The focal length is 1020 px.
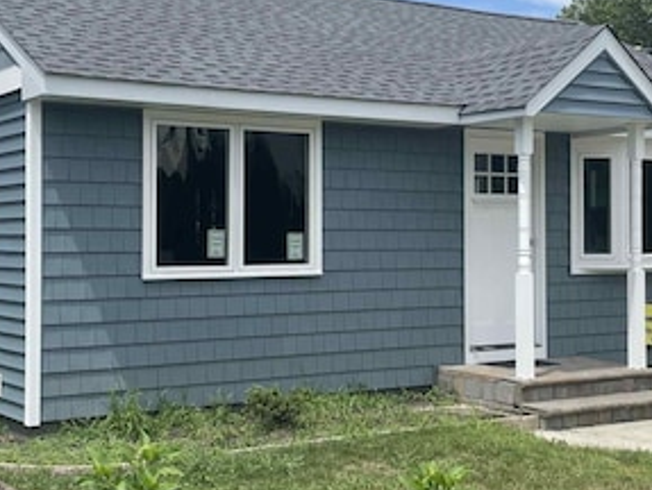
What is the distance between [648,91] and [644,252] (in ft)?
6.86

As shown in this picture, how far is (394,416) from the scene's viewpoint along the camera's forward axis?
860 cm

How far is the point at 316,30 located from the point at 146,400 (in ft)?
15.1

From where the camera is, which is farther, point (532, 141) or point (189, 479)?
point (532, 141)

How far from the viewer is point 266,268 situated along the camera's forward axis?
8.87 meters

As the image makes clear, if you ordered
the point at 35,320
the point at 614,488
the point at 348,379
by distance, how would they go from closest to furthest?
the point at 614,488 < the point at 35,320 < the point at 348,379

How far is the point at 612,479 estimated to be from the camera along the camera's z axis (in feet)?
20.8

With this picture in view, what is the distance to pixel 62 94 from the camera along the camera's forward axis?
25.0 ft

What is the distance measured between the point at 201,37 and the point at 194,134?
1.38 m

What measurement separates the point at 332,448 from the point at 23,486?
217 centimetres

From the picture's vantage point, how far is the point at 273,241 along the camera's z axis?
29.4 ft

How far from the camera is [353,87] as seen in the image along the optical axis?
916 cm

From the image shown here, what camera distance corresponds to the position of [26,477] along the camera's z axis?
6519mm

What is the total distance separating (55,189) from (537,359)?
4999 mm

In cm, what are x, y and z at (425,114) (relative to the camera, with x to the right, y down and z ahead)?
(92, -120, 931)

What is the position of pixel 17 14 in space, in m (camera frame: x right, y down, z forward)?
(-2.58, -1.93, 8.59)

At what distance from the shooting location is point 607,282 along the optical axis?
420 inches

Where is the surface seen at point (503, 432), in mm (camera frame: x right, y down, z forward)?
(1372, 1448, 7815)

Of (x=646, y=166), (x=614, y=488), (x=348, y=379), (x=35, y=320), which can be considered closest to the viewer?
(x=614, y=488)

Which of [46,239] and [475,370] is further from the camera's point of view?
[475,370]

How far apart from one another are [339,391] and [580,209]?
330cm

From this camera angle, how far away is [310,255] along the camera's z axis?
9.10 meters

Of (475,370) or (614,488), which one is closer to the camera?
(614,488)
